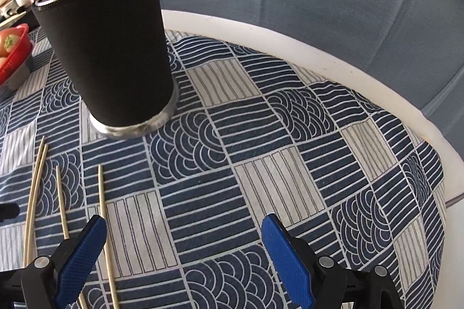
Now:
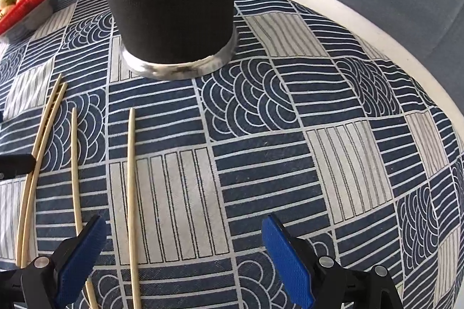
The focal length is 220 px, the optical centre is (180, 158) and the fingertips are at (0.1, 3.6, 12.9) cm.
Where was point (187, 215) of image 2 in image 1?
[144, 241]
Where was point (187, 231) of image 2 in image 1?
[145, 251]
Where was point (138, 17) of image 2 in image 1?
[95, 89]
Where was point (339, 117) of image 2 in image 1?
[266, 149]
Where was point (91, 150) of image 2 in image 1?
[74, 198]
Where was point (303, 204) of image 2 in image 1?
[233, 224]
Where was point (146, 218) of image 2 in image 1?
[117, 245]
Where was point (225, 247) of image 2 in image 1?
[174, 261]
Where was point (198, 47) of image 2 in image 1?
[144, 109]
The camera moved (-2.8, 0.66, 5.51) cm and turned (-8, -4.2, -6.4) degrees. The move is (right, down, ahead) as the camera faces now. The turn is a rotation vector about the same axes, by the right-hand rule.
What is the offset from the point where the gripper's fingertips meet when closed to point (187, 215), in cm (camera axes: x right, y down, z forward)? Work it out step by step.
In image 1: (144, 241)
Lens distortion: too large to triangulate
Estimated depth ≈ 13.4 cm
Right of the camera = (x − centre x) × depth / focal length = (187 − 180) × 13.4 / 220 = 0.4 cm
Down from the camera = (y − centre y) × depth / focal length = (215 − 158) × 13.4 / 220 = 3.5 cm
Offset = (right, down, depth) − fingertips = (0.4, 3.5, 13.4) − (0.1, 3.6, 12.9) = (0.3, -0.1, 0.5) cm
Would closing now pinch that exact spot? yes
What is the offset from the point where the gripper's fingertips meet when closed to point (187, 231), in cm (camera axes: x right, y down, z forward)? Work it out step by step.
In image 1: (145, 251)
Lens distortion: too large to triangulate
Estimated depth ≈ 13.1 cm
Right of the camera ≈ 0.4 cm
Down from the camera ≈ 4.5 cm
Offset = (right, down, depth) − fingertips = (0.4, 4.5, 13.1) − (0.1, 3.6, 12.9) = (0.3, 0.9, 0.2) cm
Would closing now pinch that exact spot? yes
